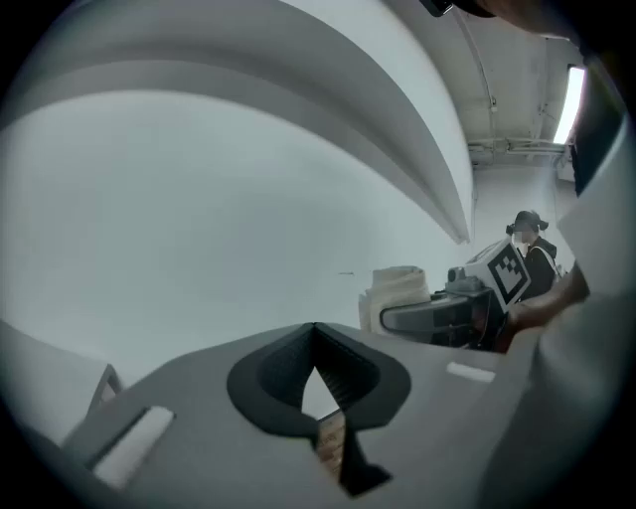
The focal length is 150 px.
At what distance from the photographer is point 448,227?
1.19 meters

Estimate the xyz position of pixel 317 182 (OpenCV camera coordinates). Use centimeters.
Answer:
(1.0, -15.9, 32.4)

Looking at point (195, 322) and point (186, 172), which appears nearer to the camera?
point (186, 172)

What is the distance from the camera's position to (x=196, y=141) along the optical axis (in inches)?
7.17

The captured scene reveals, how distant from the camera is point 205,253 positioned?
23.5 centimetres

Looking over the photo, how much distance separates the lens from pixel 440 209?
94.8 centimetres

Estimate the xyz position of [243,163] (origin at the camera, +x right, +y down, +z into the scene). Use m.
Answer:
(-0.125, -0.161, 0.236)

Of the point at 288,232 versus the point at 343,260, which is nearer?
the point at 288,232

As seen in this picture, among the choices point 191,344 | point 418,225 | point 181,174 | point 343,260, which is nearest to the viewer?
point 181,174

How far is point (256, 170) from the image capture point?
251 mm

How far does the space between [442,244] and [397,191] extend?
100.0 cm

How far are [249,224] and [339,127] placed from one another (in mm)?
345

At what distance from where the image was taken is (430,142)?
16.15 inches

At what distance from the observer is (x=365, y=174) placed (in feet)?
1.35

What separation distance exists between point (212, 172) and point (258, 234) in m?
0.14

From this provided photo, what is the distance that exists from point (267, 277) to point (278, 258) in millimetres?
46

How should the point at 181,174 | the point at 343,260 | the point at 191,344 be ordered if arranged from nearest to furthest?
the point at 181,174 < the point at 191,344 < the point at 343,260

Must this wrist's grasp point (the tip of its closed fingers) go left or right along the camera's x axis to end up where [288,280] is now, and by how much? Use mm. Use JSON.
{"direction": "left", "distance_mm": 63}

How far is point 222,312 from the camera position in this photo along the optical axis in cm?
26.7

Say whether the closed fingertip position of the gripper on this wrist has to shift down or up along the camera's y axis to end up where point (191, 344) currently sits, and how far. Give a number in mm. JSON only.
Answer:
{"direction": "down", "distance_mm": 144}

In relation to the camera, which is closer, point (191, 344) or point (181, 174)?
point (181, 174)

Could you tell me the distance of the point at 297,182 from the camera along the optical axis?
29.8cm

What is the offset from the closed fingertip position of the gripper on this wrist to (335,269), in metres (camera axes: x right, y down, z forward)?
(0.053, -0.005, 0.291)

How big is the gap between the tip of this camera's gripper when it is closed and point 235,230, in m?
0.23

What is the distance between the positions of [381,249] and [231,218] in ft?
1.54

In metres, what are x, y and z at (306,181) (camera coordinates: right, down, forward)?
(-0.014, -0.154, 0.309)

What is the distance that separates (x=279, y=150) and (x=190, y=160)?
0.17 metres
